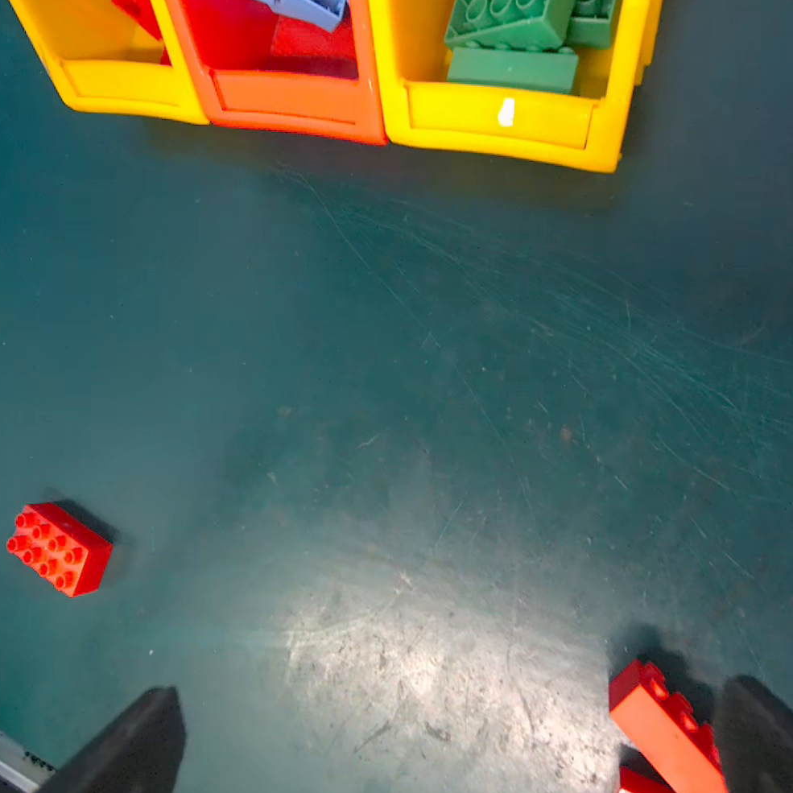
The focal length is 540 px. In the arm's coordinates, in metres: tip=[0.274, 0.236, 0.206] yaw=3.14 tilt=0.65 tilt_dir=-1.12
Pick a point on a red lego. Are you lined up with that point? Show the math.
Red lego: at (52, 541)
Going straight down, the gripper lands at: (541, 557)
Gap right in the image ≈ -0.308 m
Gap up in the image ≈ 0.002 m
Image right, in the arm's axes = (cos(yaw), sin(yaw)) = (cos(3.14), sin(3.14)) = (-1.000, 0.002)
Image up, in the arm's axes = (-sin(yaw), cos(yaw)) = (-0.002, -1.000)
Move = gap right × image right + gap up × image up = -0.308 × (-1.000, 0.002) + 0.002 × (-0.002, -1.000) = (0.308, -0.003) m
New position = tip + move = (0.274, 0.236) + (0.308, -0.003) = (0.582, 0.233) m
Distance to move = √(0.308² + (-0.003)²) = 0.308 m
Lined up (within 0.02 m)? 0.308 ≥ 0.02, so no
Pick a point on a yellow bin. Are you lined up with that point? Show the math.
Yellow bin: at (557, 129)
Going straight down, the gripper lands at: (541, 557)
Gap right in the image ≈ 0.018 m
Gap up in the image ≈ 0.191 m
Image right, in the arm's axes = (cos(yaw), sin(yaw)) = (cos(3.14), sin(3.14)) = (-1.000, 0.002)
Image up, in the arm's axes = (-sin(yaw), cos(yaw)) = (-0.002, -1.000)
Move = gap right × image right + gap up × image up = 0.018 × (-1.000, 0.002) + 0.191 × (-0.002, -1.000) = (-0.018, -0.191) m
New position = tip + move = (0.274, 0.236) + (-0.018, -0.191) = (0.256, 0.045) m
Distance to move = √((-0.018)² + (-0.191)²) = 0.192 m
Lined up (within 0.02 m)? 0.192 ≥ 0.02, so no
